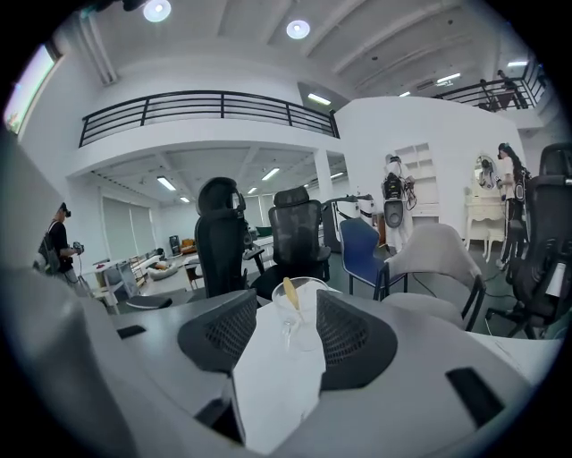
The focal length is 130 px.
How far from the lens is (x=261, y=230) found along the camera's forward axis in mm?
6712

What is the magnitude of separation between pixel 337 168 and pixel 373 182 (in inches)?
103.17

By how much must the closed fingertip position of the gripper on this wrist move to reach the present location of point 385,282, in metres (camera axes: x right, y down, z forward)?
(0.559, 0.255, 0.519)

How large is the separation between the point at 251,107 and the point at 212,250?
319.0 centimetres

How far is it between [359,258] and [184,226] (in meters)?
7.28

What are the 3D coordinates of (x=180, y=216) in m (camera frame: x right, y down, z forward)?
(-5.128, -0.531, 5.586)

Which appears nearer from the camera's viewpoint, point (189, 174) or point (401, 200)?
point (401, 200)

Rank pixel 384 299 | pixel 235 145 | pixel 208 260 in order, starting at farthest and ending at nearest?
1. pixel 235 145
2. pixel 384 299
3. pixel 208 260

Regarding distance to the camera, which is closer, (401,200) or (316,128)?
(401,200)

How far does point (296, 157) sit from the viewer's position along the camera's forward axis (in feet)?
12.49

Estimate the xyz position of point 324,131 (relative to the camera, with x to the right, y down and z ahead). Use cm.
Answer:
(108.4, -269.8, 330.6)

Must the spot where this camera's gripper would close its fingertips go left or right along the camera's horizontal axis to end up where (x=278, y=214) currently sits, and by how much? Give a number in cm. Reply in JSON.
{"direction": "left", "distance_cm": 7.1}

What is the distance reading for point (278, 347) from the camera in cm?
18.1

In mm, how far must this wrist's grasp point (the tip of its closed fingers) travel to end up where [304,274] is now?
991

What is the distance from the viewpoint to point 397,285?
1327mm

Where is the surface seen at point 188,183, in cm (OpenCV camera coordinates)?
(-338.9, -148.5, 394.1)

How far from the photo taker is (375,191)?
2.67m

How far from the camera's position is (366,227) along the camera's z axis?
1137mm

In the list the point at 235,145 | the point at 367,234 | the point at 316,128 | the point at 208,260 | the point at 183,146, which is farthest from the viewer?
the point at 316,128

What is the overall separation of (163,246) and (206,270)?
745.3 centimetres

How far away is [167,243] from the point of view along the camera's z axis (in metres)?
5.29

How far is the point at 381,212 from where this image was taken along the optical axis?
250.8cm

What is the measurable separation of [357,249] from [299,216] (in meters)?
0.57

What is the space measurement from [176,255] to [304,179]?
279.33 inches

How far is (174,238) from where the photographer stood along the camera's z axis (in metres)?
5.46

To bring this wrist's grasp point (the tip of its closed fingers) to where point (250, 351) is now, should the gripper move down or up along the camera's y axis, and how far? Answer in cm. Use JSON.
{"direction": "down", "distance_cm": 15.6}

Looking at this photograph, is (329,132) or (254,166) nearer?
(329,132)
